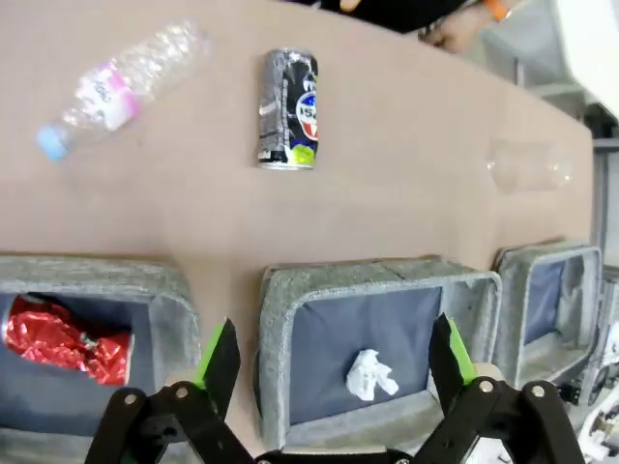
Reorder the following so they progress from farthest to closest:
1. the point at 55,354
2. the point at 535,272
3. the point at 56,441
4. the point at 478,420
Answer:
the point at 535,272 > the point at 56,441 > the point at 55,354 > the point at 478,420

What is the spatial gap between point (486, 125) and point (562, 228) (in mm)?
305

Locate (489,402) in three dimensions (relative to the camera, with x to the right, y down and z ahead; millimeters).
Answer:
(50, 47, 83)

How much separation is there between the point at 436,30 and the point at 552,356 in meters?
0.644

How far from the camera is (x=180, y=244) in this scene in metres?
0.311

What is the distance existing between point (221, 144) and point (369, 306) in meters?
0.239

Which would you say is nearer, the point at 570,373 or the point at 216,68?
the point at 216,68

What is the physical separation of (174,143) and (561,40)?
849 millimetres

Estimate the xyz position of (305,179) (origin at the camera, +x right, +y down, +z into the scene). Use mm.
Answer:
(-8, -58, 353)

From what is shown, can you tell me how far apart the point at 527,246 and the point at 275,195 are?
439 millimetres

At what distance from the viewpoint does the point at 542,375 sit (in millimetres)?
482

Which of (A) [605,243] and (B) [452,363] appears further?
(A) [605,243]

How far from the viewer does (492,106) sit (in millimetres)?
458

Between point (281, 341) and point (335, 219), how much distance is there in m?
0.153

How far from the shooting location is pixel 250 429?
0.357m

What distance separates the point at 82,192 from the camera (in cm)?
26.9

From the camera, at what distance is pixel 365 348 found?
39.8 cm

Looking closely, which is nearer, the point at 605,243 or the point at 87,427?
the point at 87,427

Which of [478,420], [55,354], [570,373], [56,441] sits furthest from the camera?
[570,373]

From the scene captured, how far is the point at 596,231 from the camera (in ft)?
7.647

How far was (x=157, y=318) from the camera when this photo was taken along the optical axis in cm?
29.9

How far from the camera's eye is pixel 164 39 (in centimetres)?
25.0

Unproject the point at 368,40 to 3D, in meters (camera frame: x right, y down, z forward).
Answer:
(0.064, -0.232, 0.365)
